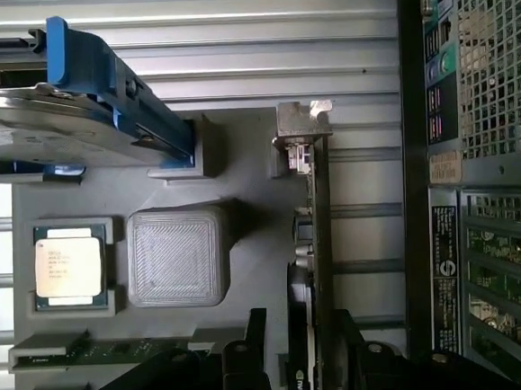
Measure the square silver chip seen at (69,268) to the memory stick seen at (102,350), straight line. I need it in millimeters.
56 mm
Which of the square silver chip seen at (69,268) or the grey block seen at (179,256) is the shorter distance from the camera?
the grey block
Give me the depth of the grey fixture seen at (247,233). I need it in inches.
9.5 in
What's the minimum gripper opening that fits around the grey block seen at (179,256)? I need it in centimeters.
2.9 cm
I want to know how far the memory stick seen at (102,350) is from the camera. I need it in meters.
0.224 m
